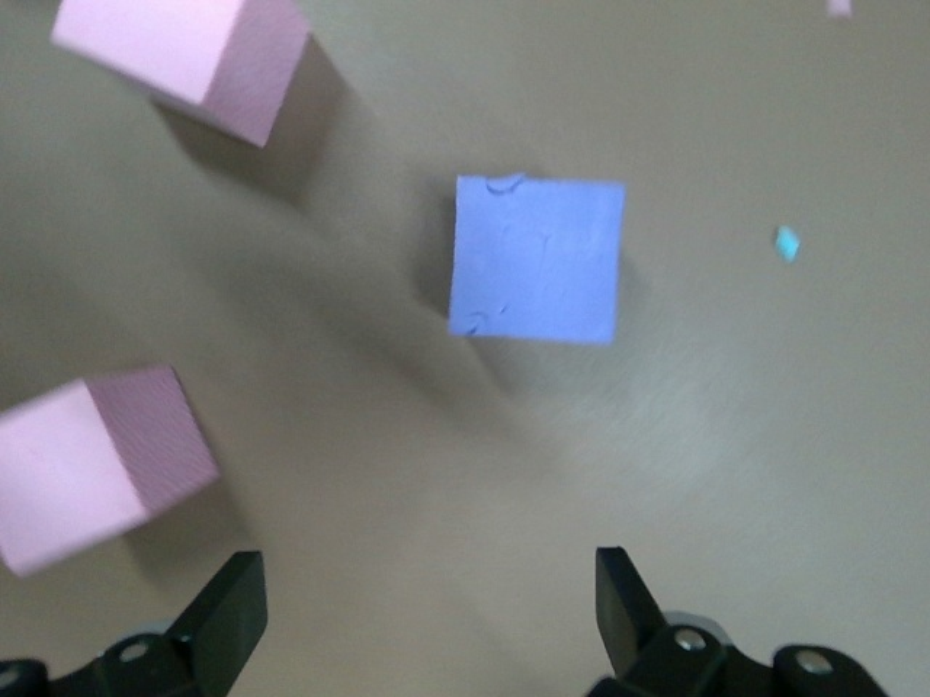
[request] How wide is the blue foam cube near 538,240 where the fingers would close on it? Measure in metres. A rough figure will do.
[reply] Approx. 0.06 metres.
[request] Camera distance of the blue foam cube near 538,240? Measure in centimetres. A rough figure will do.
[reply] Approx. 21 centimetres.
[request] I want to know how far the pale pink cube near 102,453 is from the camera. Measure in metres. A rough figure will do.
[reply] Approx. 0.22 metres.
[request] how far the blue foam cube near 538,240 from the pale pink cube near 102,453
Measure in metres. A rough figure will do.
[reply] Approx. 0.19 metres.
